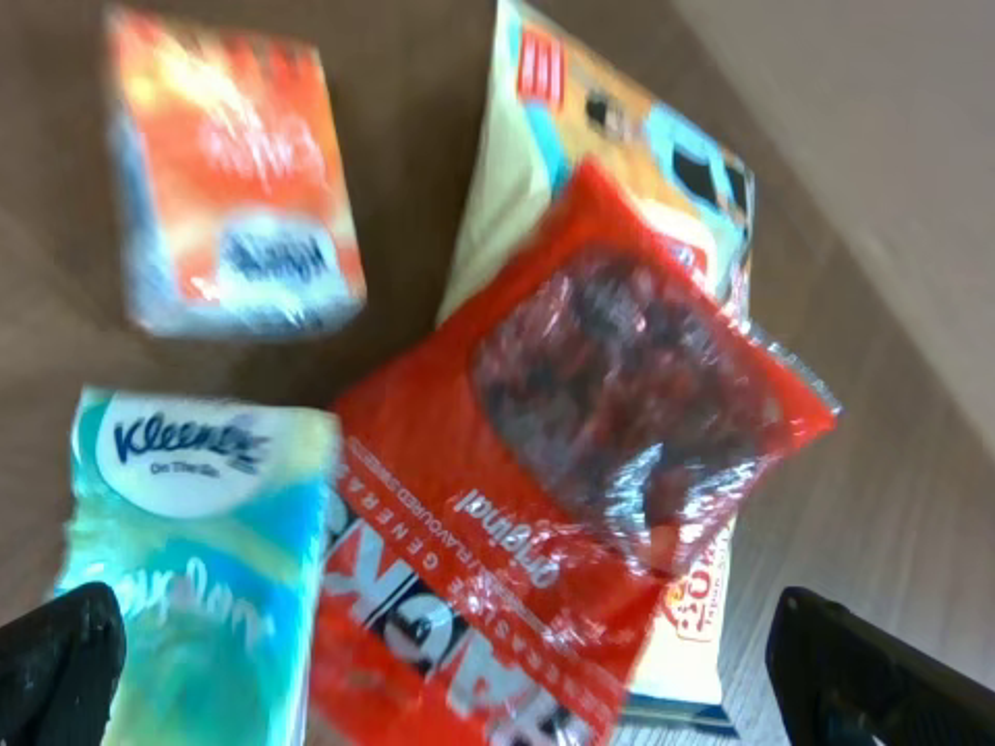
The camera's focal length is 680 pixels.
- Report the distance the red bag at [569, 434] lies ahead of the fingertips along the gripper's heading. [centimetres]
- 7.6 centimetres
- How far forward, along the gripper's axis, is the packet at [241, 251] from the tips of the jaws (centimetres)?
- 8.9 centimetres
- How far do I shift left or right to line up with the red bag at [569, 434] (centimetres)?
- 3.1 centimetres right
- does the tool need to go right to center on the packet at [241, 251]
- no
